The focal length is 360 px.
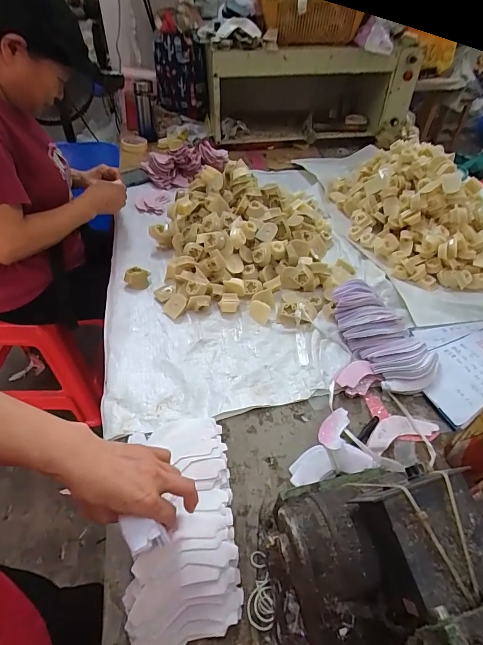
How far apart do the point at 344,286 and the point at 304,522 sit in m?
0.521

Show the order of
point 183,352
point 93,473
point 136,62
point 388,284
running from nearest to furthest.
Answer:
point 93,473
point 183,352
point 388,284
point 136,62

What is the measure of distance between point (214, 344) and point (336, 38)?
1.333 meters

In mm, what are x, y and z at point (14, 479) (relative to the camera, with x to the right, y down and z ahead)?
(-735, 508, 1165)

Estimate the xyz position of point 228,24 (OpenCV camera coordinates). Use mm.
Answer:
(-44, -1036, 1257)

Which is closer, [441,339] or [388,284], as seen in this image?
[441,339]

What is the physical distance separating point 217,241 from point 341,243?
36.3 centimetres

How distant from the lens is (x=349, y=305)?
73.5 cm

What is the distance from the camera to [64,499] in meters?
1.123

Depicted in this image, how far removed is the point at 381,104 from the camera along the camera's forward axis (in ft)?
4.703

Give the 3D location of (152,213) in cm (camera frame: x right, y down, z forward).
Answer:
(-25.9, -31.4, 104.4)

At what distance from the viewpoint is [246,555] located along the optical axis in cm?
45.8

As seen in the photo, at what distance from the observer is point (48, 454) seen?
0.311m

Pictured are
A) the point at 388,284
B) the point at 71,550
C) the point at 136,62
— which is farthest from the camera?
the point at 136,62

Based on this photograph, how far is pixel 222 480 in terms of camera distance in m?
0.499

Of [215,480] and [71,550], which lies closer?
[215,480]

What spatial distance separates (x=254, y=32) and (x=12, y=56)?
0.913 metres

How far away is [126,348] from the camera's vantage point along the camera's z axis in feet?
2.252

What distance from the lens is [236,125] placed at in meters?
1.383

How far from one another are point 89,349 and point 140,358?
668 mm

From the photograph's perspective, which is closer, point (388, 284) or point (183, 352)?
point (183, 352)

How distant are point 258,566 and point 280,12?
152.0cm

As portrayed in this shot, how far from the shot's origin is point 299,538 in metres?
0.331
